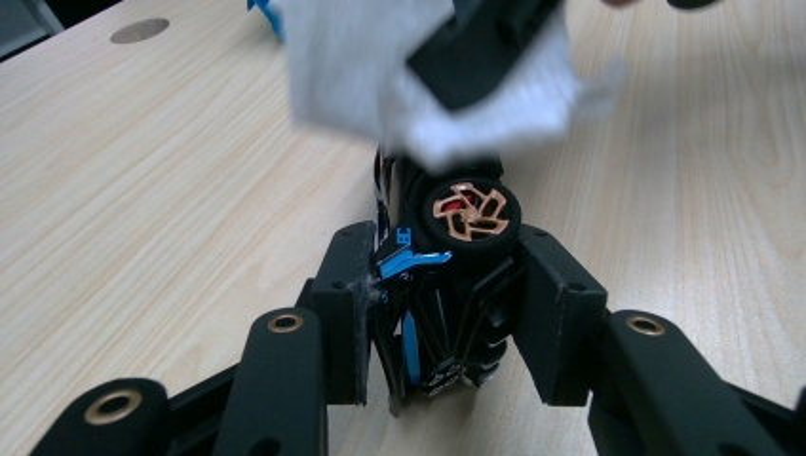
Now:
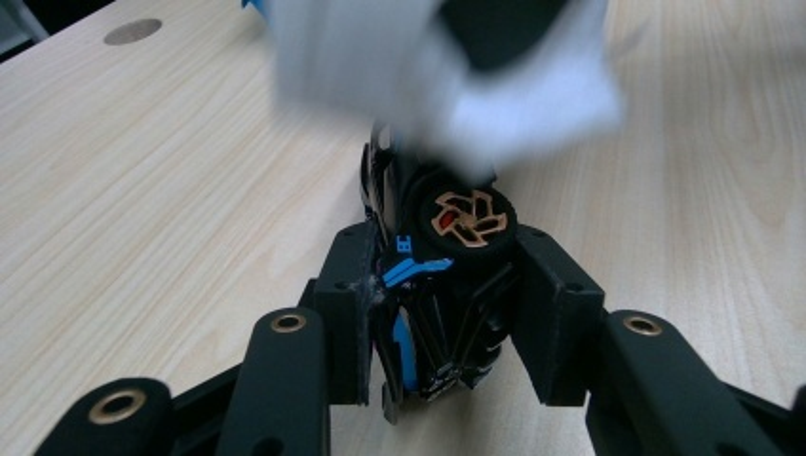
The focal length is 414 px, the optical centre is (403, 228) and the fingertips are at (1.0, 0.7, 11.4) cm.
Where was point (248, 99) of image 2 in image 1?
[249, 103]
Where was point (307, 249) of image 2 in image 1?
[298, 262]
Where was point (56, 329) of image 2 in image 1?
[40, 333]
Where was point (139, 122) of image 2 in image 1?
[139, 123]
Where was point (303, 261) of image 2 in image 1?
[294, 274]
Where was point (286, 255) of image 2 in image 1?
[276, 268]
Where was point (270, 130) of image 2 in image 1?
[270, 135]
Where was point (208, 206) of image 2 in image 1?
[200, 213]
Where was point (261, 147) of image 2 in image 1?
[259, 153]
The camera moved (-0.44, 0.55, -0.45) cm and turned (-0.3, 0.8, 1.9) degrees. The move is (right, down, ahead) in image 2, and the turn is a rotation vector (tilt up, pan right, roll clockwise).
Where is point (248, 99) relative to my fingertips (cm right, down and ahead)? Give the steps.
Match in image 1: (249, 103)
Lens distortion: small
Corrected for the turn = (249, 103) rotated by (0.3, -0.8, -1.9) degrees = (238, 105)
Disparity in x = 238 - 248 = -10 px
Pixels from centre = 238 - 403 = -165 px
Depth = (focal length * move right - pixels from centre * move ahead) / disparity = (414 * (-0.44) - (-165) * (-0.45)) / (-10) = (-182.16 - 74.25) / (-10) = -256.41 / (-10) = 25.6 cm
Right of the camera = (x - centre x) * depth / focal length = (248 - 403) * 25.6 / 414 = -9.6 cm
Down from the camera = (y - centre y) * depth / focal length = (99 - 228) * 25.6 / 414 = -8.0 cm
Offset = (right, down, depth) - fingertips = (-9.6, -8.0, 25.6) - (1.0, 0.7, 11.4) = (-10.6, -8.7, 14.2) cm
Would the fingertips close on that exact spot? no
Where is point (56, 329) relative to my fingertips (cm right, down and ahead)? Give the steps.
Match in image 1: (40, 333)
Lens distortion: small
Corrected for the turn = (40, 333) rotated by (0.3, -0.8, -1.9) degrees = (34, 344)
Disparity in x = 34 - 56 = -22 px
Pixels from centre = 34 - 403 = -369 px
Depth = (focal length * move right - pixels from centre * move ahead) / disparity = (414 * (-0.44) - (-369) * (-0.45)) / (-22) = (-182.16 - 166.05) / (-22) = -348.21 / (-22) = 15.8 cm
Right of the camera ~ -13.4 cm
Down from the camera ~ 3.9 cm
Offset = (right, down, depth) - fingertips = (-13.4, 3.9, 15.8) - (1.0, 0.7, 11.4) = (-14.4, 3.2, 4.4) cm
Would the fingertips close on that exact spot? no
